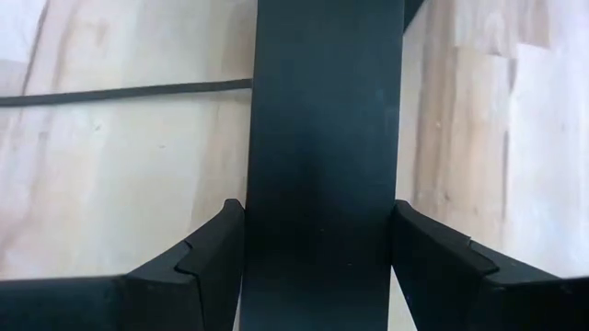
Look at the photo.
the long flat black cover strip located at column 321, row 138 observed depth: 94 mm
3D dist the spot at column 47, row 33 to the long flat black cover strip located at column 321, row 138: 150 mm
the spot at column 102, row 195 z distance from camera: 140 mm
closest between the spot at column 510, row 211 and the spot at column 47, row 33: the spot at column 47, row 33
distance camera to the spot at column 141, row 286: 40 mm
